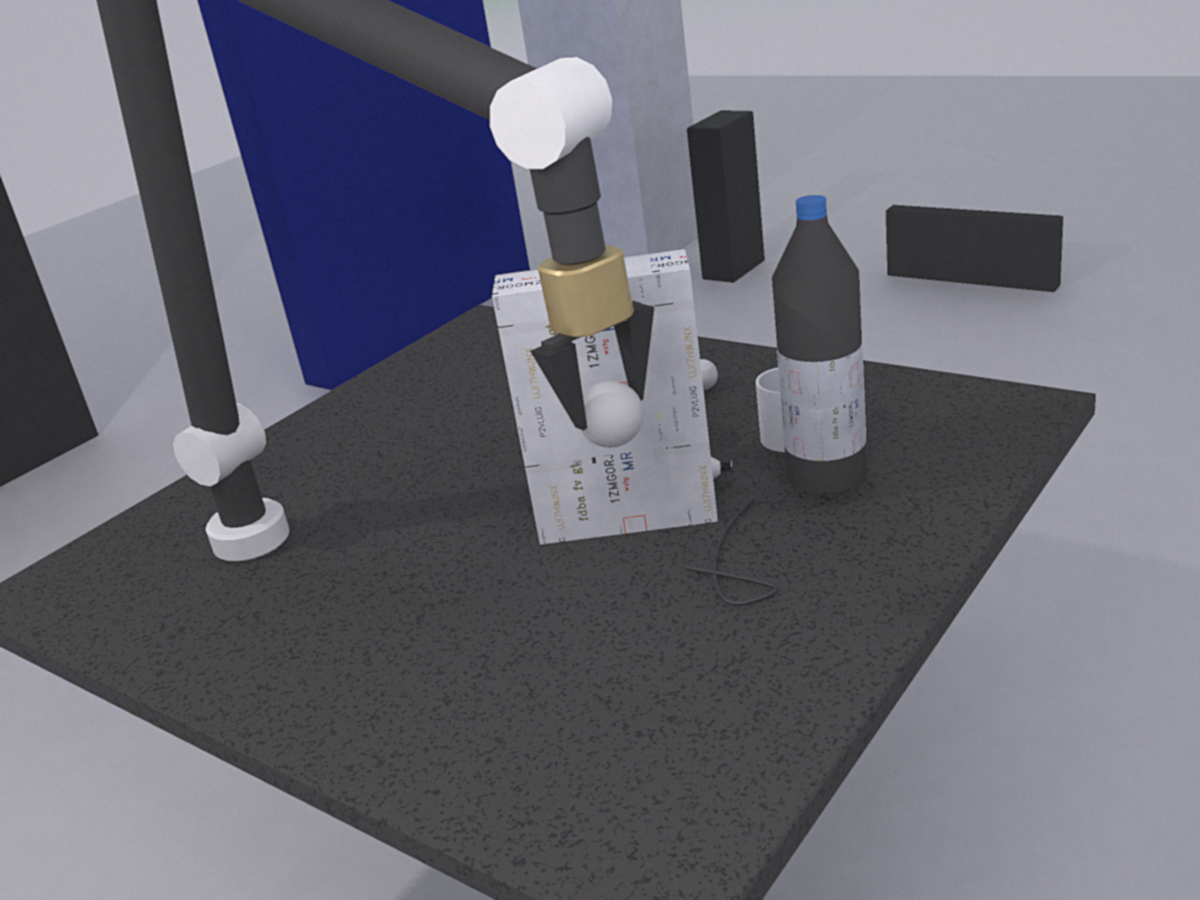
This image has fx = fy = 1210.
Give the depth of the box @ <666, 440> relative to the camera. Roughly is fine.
4ft
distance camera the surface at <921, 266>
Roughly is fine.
11ft
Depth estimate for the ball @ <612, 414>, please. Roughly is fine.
3ft
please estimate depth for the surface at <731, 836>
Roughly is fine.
3ft
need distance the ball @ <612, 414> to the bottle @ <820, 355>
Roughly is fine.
1ft
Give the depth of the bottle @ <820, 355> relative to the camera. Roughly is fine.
4ft
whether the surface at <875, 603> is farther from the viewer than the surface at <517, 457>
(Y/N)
N
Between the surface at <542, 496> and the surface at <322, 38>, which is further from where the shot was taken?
The surface at <542, 496>
